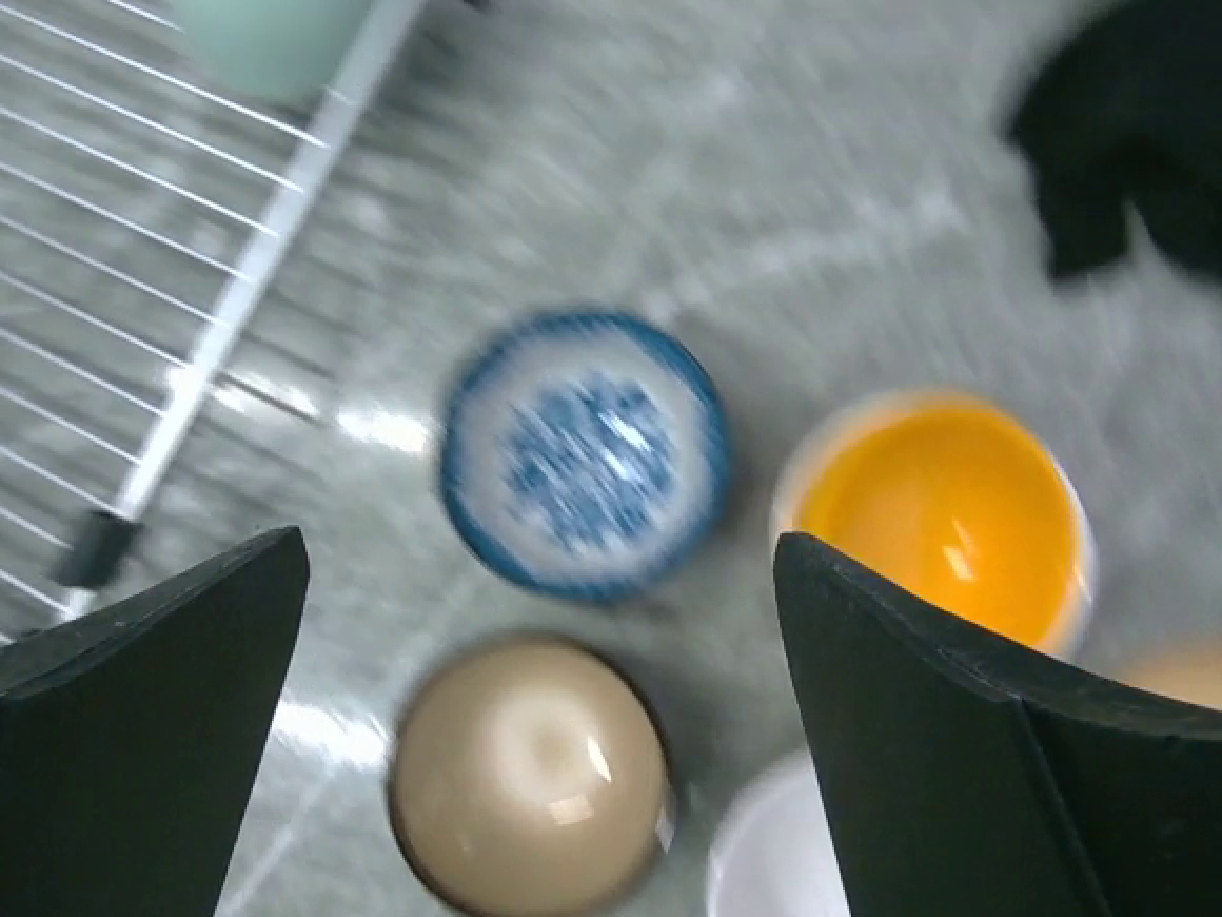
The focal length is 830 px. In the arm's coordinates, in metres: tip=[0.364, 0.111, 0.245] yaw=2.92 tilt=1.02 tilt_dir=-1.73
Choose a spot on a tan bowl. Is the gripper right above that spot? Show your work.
Tan bowl: at (527, 778)
Going straight down, the gripper lands at: (609, 558)
Offset right in the image ≈ -0.038 m
Offset up in the image ≈ -0.098 m
Image right, in the arm's axes = (cos(yaw), sin(yaw)) = (cos(2.92), sin(2.92)) = (-0.976, 0.220)
Image up, in the arm's axes = (-sin(yaw), cos(yaw)) = (-0.220, -0.976)
Move = offset right * image right + offset up * image up = -0.038 * (-0.976, 0.220) + (-0.098) * (-0.220, -0.976) = (0.059, 0.087) m
Target = tip + move = (0.364, 0.111) + (0.059, 0.087) = (0.423, 0.198) m
Distance to move = sqrt(0.059^2 + 0.087^2) = 0.105 m
Lined up (within 0.02 m)? 0.105 >= 0.02, so no
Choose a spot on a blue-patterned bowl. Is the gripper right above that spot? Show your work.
Blue-patterned bowl: at (586, 431)
Going straight down, the gripper lands at: (609, 558)
Offset right in the image ≈ -0.011 m
Offset up in the image ≈ 0.057 m
Image right, in the arm's axes = (cos(yaw), sin(yaw)) = (cos(2.92), sin(2.92)) = (-0.976, 0.220)
Image up, in the arm's axes = (-sin(yaw), cos(yaw)) = (-0.220, -0.976)
Move = offset right * image right + offset up * image up = -0.011 * (-0.976, 0.220) + 0.057 * (-0.220, -0.976) = (-0.002, -0.058) m
Target = tip + move = (0.364, 0.111) + (-0.002, -0.058) = (0.362, 0.053) m
Distance to move = sqrt((-0.002)^2 + (-0.058)^2) = 0.058 m
Lined up (within 0.02 m)? 0.058 >= 0.02, so no
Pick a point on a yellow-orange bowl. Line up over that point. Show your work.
Yellow-orange bowl: at (923, 483)
Going straight down, the gripper lands at: (609, 558)
Offset right in the image ≈ 0.125 m
Offset up in the image ≈ 0.028 m
Image right, in the arm's axes = (cos(yaw), sin(yaw)) = (cos(2.92), sin(2.92)) = (-0.976, 0.220)
Image up, in the arm's axes = (-sin(yaw), cos(yaw)) = (-0.220, -0.976)
Move = offset right * image right + offset up * image up = 0.125 * (-0.976, 0.220) + 0.028 * (-0.220, -0.976) = (-0.128, 0.000) m
Target = tip + move = (0.364, 0.111) + (-0.128, 0.000) = (0.236, 0.111) m
Distance to move = sqrt((-0.128)^2 + 0.000^2) = 0.128 m
Lined up already (within 0.02 m)? 0.128 >= 0.02, so no
